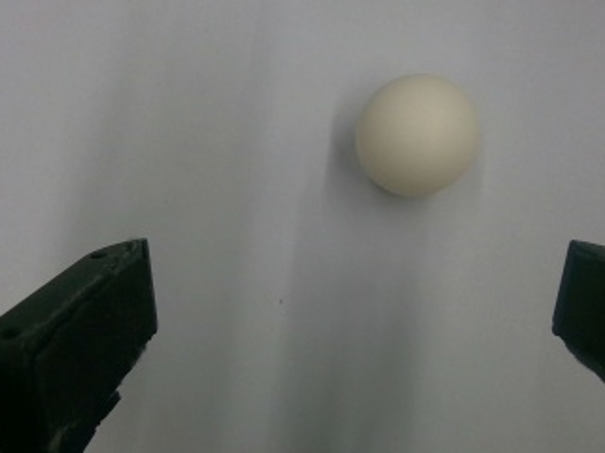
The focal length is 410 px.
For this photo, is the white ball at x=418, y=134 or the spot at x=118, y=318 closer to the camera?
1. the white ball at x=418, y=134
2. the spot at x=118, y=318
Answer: 2
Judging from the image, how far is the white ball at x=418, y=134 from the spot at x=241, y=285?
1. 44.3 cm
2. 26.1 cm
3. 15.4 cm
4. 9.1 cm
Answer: 4
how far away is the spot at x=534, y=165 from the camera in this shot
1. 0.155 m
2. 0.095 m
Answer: 1
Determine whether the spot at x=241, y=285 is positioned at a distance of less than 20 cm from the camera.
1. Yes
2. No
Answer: 1
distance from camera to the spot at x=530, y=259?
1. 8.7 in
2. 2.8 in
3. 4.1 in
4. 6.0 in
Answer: 4
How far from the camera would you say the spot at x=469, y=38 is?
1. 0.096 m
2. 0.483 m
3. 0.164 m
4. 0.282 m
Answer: 3
